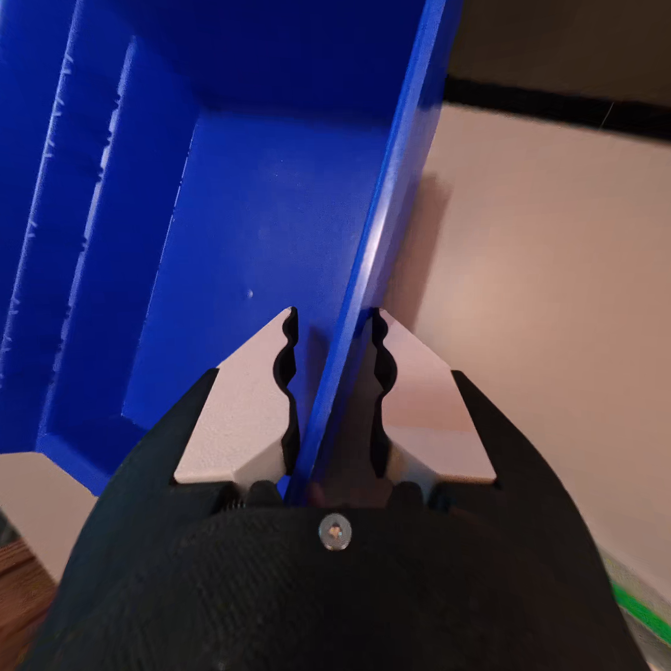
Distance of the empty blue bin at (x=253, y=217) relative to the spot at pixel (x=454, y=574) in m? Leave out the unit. 0.211
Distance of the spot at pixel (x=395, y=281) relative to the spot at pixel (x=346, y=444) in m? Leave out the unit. 0.131
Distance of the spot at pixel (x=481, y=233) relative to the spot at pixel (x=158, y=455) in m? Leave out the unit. 0.215
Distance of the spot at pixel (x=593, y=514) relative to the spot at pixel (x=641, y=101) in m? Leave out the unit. 0.248
